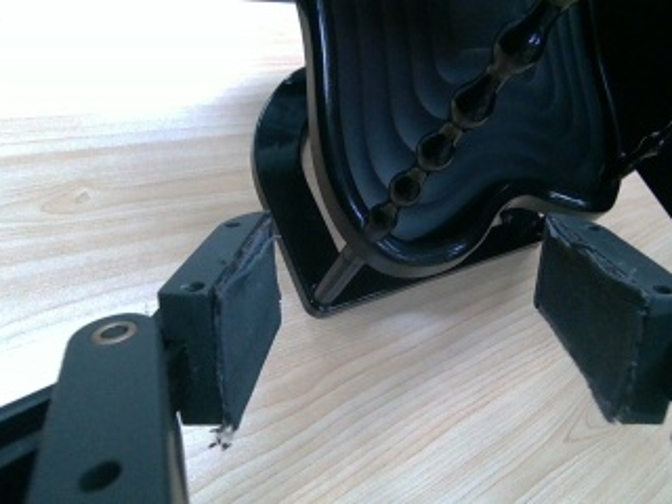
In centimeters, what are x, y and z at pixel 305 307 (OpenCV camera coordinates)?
(-2.1, 4.0, 33.2)

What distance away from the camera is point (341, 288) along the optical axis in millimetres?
306

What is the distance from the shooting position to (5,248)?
0.953 feet

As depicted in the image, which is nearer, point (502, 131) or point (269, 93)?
point (502, 131)

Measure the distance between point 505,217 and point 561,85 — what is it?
131 millimetres

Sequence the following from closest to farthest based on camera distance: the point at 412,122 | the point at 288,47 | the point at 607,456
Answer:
the point at 412,122 → the point at 607,456 → the point at 288,47

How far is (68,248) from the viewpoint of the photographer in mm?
302

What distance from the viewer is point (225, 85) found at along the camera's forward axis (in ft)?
1.334

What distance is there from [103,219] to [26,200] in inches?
1.77

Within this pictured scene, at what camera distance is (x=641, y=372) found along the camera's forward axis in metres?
0.073

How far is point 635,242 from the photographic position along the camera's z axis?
50.9 centimetres

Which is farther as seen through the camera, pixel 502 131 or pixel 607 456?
pixel 607 456

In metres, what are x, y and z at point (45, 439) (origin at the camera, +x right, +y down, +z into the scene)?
(-0.034, 0.022, 0.056)

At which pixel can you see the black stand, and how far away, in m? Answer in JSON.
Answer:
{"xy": [439, 135], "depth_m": 0.181}

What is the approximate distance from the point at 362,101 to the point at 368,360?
18.0 cm

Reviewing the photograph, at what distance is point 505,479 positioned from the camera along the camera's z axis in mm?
322

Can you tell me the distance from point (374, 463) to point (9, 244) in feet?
0.864

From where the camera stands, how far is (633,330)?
0.072m
